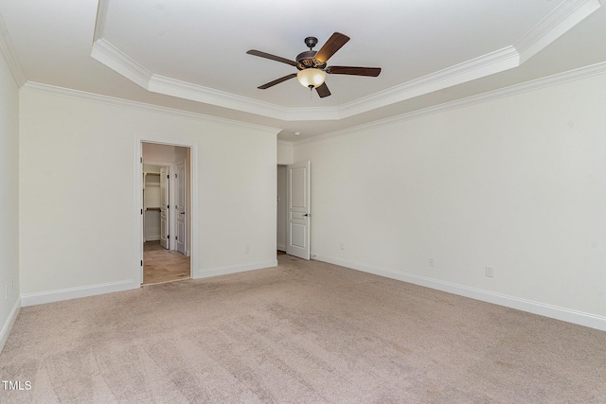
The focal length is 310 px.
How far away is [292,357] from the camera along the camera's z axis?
8.29ft

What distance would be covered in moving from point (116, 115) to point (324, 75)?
3053 mm

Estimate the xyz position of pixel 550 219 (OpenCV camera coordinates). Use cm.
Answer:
(274, 20, 348)

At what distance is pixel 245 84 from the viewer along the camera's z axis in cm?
408

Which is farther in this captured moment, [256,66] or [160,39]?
[256,66]

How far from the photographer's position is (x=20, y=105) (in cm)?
358

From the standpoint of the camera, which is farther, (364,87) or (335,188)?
(335,188)

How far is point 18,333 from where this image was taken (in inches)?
113

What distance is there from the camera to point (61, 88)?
12.3 ft

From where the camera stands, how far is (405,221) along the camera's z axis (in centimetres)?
490

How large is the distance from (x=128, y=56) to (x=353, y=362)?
3.64 m

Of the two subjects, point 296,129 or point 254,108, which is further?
point 296,129

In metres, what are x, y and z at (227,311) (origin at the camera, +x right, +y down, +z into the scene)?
(-0.84, 1.23, 3.53)

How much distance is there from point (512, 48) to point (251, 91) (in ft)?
9.98

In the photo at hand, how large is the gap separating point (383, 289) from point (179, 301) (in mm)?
2716

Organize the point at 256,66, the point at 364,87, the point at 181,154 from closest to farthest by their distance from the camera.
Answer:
1. the point at 256,66
2. the point at 364,87
3. the point at 181,154

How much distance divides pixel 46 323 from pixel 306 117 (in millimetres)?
4209

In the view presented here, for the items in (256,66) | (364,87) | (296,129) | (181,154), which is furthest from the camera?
(181,154)

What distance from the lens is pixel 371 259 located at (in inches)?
213

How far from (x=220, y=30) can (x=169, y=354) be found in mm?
2787

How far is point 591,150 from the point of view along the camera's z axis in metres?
3.22

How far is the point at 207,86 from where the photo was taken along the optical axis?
13.7 feet

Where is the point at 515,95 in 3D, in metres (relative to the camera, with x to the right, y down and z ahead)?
(2.51, -1.26, 3.71)
